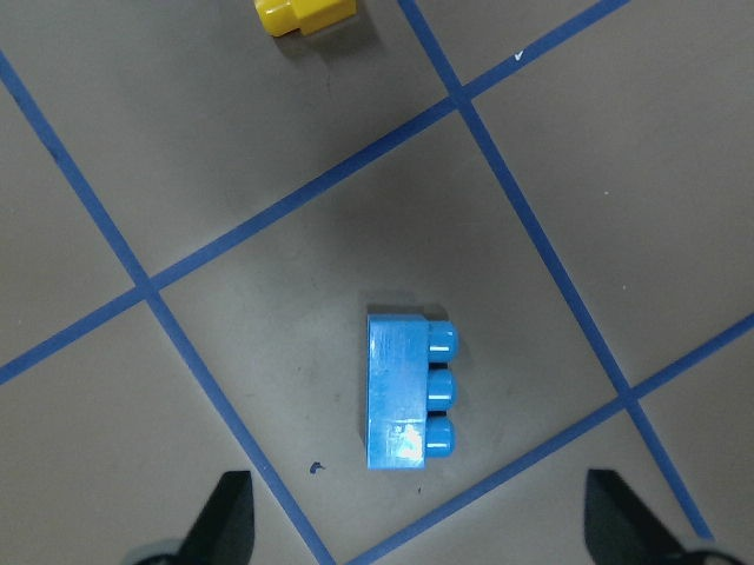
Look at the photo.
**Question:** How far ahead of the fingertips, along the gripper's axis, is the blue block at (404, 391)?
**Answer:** 0.18m

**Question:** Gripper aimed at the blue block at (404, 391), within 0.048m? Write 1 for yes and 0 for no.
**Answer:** 1

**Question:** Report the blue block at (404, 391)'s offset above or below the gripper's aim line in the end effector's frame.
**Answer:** 0.03m down

